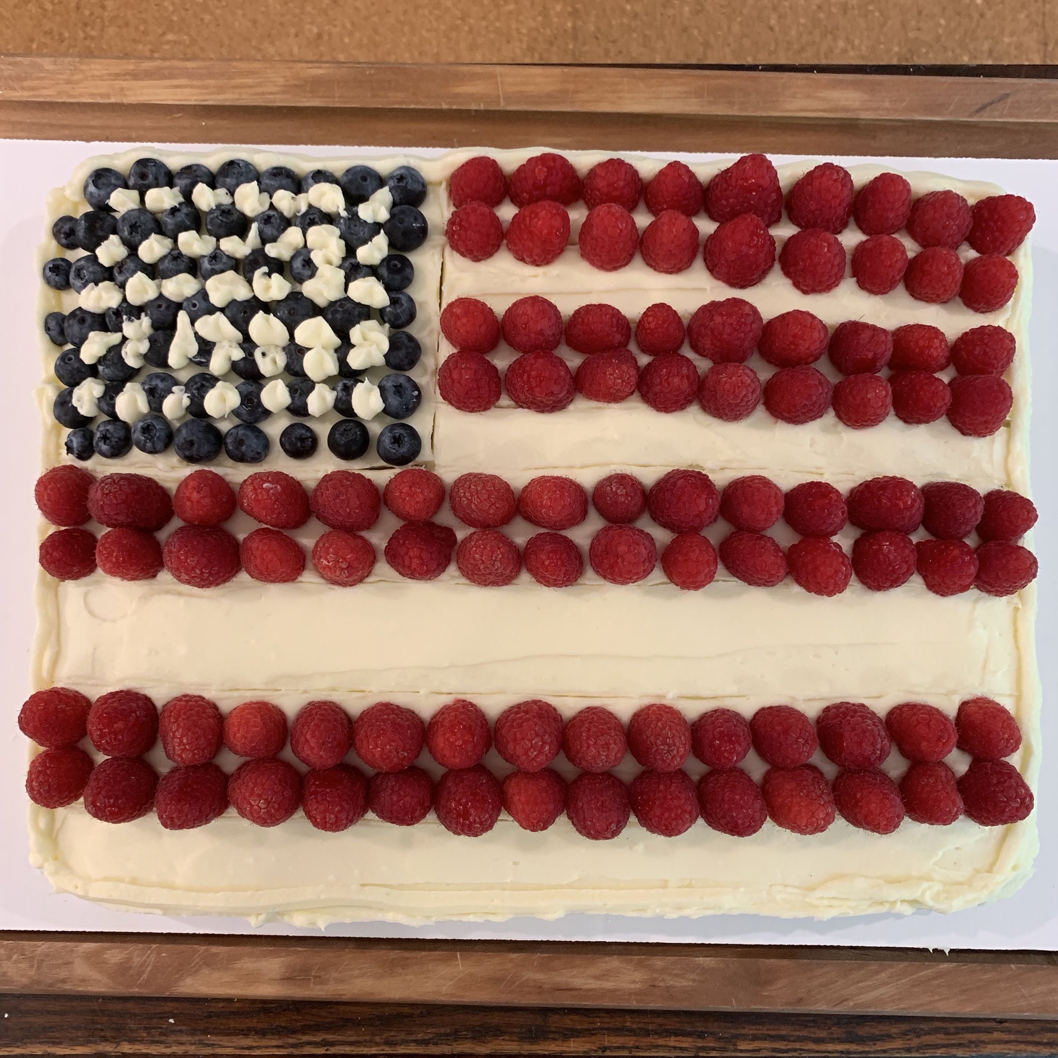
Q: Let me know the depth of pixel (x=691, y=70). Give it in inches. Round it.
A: 14
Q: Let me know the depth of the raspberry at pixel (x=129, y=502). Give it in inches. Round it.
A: 12
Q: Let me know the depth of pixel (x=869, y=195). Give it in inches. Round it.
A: 12
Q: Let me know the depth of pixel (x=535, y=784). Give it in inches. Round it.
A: 12
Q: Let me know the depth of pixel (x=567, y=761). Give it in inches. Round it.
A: 12
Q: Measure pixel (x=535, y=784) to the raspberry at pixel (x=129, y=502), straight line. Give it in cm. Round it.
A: 15
